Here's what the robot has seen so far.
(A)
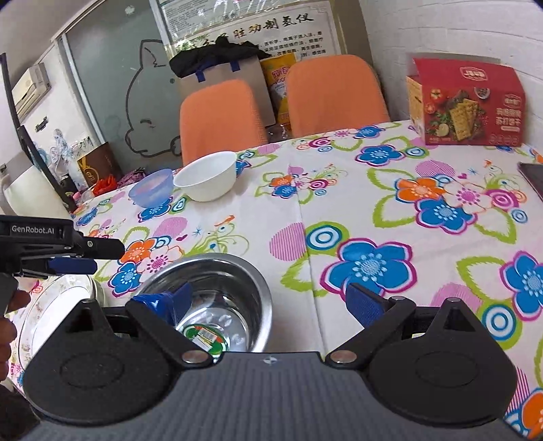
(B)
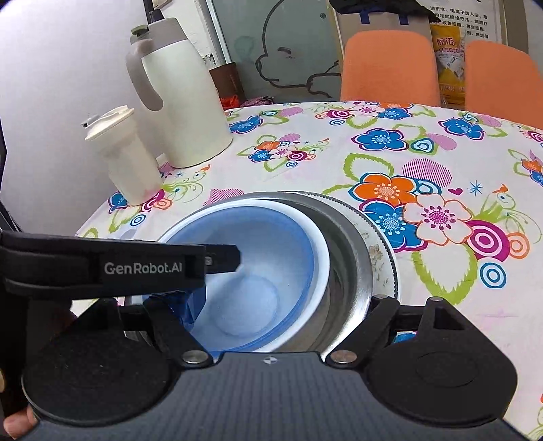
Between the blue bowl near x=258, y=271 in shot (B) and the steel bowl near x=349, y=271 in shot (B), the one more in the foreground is the steel bowl.
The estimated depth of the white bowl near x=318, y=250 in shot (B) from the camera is 4.6 inches.
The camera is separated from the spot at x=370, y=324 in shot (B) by 2.9 inches.
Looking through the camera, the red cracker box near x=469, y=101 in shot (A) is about 11.4 inches away.
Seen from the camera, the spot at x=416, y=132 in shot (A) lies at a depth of 16.4 inches.
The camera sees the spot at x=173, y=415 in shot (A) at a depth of 1.4 inches.
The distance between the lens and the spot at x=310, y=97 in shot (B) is 57.1 inches.
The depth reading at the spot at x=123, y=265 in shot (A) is 13.0 inches.
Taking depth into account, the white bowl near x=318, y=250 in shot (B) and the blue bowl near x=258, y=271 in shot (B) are 2.2 inches apart.
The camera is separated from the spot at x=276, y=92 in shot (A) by 45.5 inches.
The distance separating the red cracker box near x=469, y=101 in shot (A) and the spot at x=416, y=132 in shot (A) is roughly 5.4 inches.
